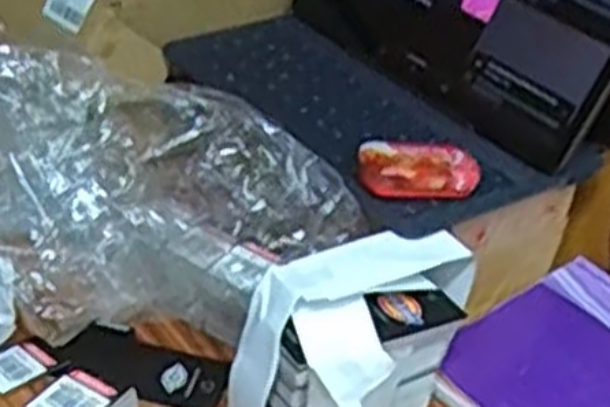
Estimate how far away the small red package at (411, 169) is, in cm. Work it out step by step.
Opposite edges: (357, 168), (481, 175)
Real size: about 7.3 cm
Size in the image = sqrt((481 - 357)^2 + (175 - 168)^2) = 124 px
Focal length: about 1030 px
Depth = focal length * real size / size in the image = 1030 * 7.3 / 124 = 60.6 cm
